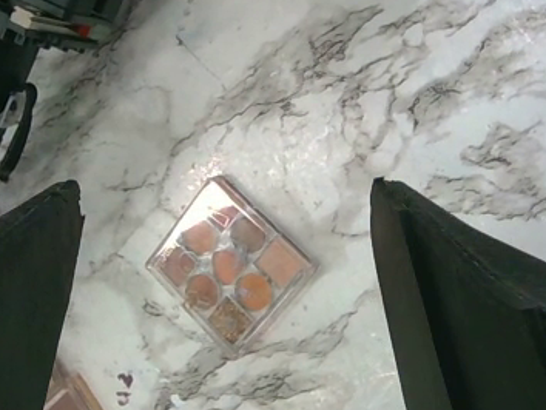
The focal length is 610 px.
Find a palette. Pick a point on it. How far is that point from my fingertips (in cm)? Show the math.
Where the fingertips would meet: pixel (227, 199), depth ≈ 14.9 cm
Palette: pixel (235, 270), depth ≈ 31.1 cm
Forward = object depth − fingertip depth = 31.1 − 14.9 = 16.2 cm
Right of the fingertips ≈ -0.3 cm
Down from the fingertips ≈ 5.8 cm
Straight-line distance = √(forward² + right² + down²) = √(16.2² + (-0.3)² + 5.8²) = 17.2 cm
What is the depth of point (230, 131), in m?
0.32
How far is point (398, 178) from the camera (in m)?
0.29
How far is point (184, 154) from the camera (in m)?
0.33
